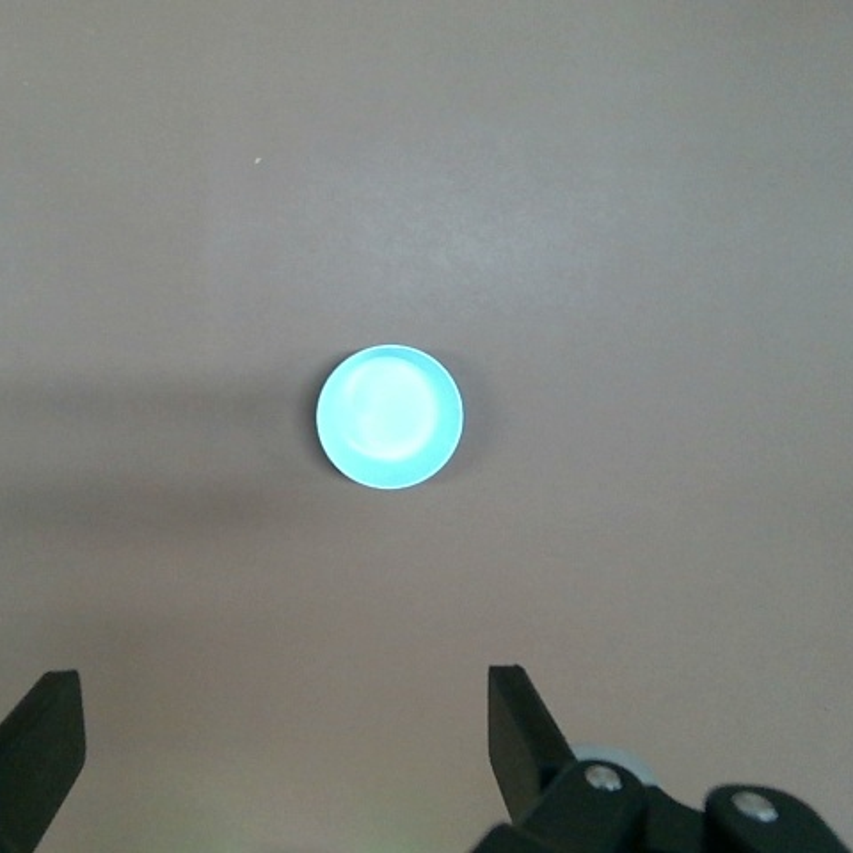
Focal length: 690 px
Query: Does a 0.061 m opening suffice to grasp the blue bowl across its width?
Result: no
